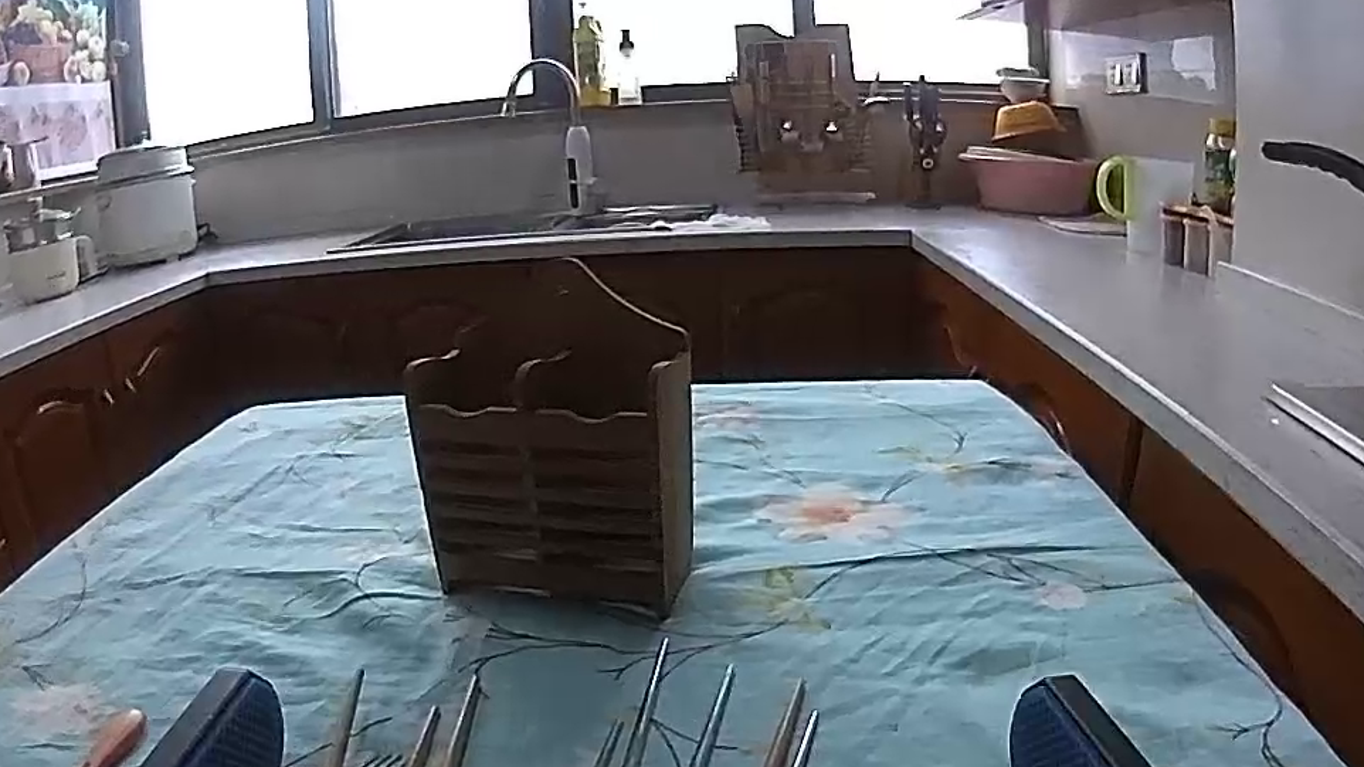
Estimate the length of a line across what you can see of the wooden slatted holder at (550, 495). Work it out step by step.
Physical size ≈ 17.9 cm
Edge pixels: (547, 260), (547, 597)
Size in pixels = 597 - 260 = 337 px
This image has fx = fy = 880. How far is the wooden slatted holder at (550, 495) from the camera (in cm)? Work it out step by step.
Depth = focal length × physical size / size in pixels = 880 × 17.9 / 337 = 46.7 cm
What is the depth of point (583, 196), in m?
1.992
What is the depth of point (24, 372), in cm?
107.8
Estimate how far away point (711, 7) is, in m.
2.105
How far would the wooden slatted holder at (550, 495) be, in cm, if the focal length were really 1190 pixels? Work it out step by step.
Depth = focal length × physical size / size in pixels = 1190 × 17.9 / 337 = 63.2 cm
